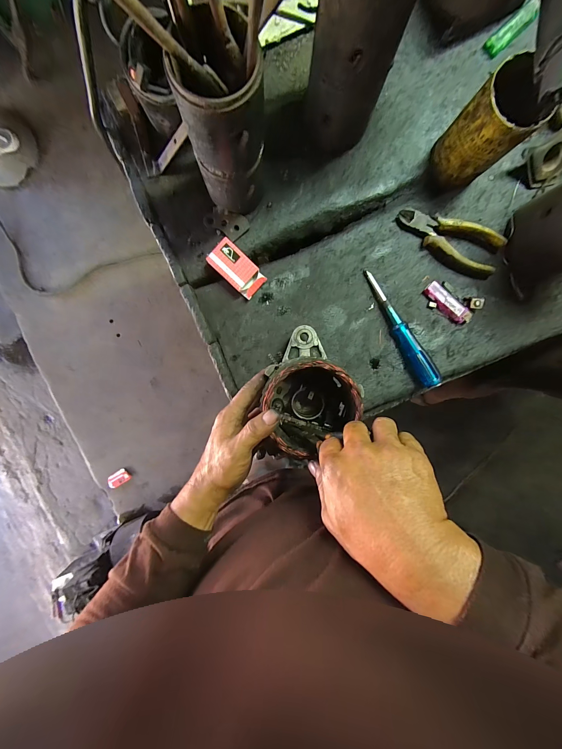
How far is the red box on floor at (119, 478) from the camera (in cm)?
125.0
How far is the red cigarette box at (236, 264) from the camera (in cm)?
39.7
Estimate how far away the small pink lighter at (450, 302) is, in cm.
42.2
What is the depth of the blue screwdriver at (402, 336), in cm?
41.4
